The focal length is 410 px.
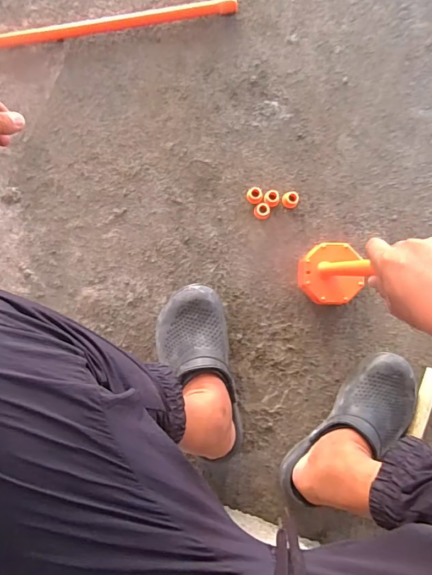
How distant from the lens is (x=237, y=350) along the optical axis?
0.720 metres

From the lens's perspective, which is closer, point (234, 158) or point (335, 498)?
point (335, 498)

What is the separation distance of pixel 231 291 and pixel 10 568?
1.653ft

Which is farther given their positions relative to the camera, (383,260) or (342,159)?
(342,159)

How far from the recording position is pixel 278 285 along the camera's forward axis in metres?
0.719

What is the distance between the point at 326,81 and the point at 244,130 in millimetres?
168

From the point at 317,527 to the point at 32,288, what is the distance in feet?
2.115

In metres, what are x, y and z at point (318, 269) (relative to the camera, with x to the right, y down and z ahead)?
(0.166, -0.029, 0.668)

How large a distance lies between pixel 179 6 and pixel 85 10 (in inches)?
6.69

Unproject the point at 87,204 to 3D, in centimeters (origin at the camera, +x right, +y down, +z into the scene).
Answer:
(-22.6, -14.6, 73.3)

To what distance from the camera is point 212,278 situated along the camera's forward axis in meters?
0.721

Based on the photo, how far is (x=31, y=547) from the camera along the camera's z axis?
0.938 feet

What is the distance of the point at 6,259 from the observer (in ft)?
2.433

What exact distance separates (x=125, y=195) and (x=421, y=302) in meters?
0.533

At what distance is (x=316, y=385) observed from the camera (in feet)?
2.344

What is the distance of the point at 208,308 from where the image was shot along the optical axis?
26.20 inches

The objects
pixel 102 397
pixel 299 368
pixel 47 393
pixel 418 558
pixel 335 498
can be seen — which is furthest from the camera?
pixel 299 368

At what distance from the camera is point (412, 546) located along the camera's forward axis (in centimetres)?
37.2

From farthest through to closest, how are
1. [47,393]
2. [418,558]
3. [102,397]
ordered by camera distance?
[418,558]
[102,397]
[47,393]

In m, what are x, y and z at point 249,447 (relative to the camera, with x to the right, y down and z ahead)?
(0.058, 0.278, 0.719)

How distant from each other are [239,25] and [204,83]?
11.8 centimetres

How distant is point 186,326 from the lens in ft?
2.192
